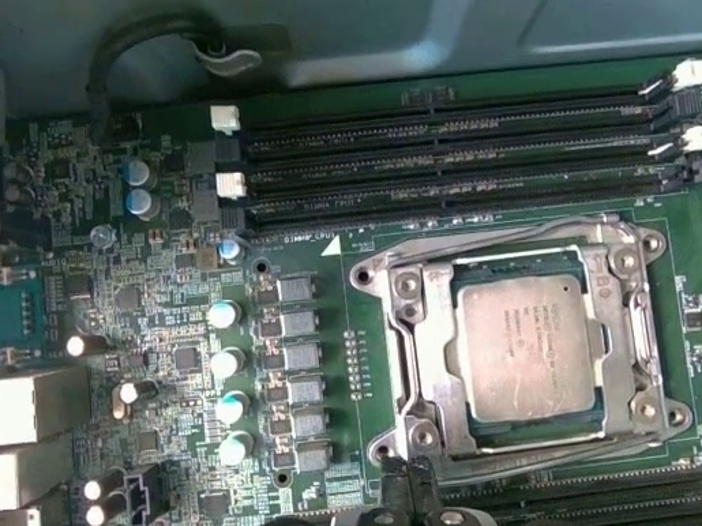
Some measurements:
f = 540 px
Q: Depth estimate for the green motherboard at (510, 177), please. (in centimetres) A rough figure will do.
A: About 17 centimetres from the camera.
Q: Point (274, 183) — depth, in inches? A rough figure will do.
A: Depth: 7 inches.
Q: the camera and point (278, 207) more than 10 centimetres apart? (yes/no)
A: Yes
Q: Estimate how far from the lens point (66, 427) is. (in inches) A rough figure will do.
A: Point (66, 427) sits about 6 inches away.
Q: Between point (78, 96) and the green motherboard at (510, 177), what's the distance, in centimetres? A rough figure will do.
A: Around 14 centimetres, point to point.
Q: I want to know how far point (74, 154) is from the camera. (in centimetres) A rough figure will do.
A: I'd estimate 18 centimetres.
